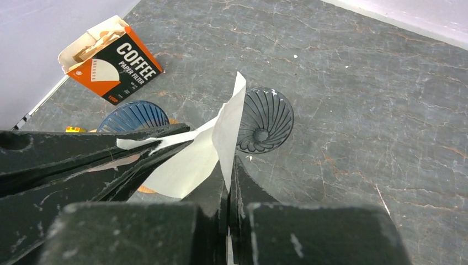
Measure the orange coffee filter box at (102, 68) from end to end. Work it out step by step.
Real size ≈ 13.9 cm
Opposite edges: (82, 84), (139, 39)
Apparent size = √((139 - 82)² + (84 - 39)²) = 73 px
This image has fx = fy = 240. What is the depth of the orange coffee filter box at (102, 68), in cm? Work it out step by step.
Depth = focal length · real size / apparent size = 240 · 13.9 / 73 = 45.7 cm
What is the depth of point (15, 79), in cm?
59.5
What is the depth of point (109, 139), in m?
0.104
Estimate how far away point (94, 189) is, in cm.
9.1
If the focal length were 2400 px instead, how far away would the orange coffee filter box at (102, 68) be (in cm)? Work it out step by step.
Depth = focal length · real size / apparent size = 2400 · 13.9 / 73 = 457.0 cm
